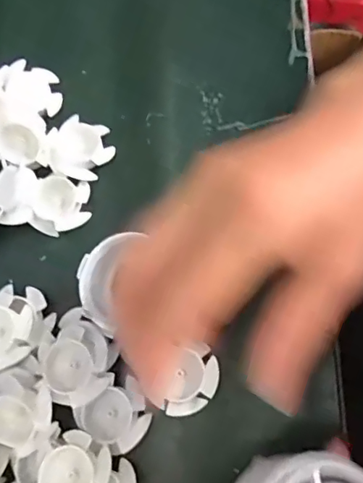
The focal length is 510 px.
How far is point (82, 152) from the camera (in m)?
0.312
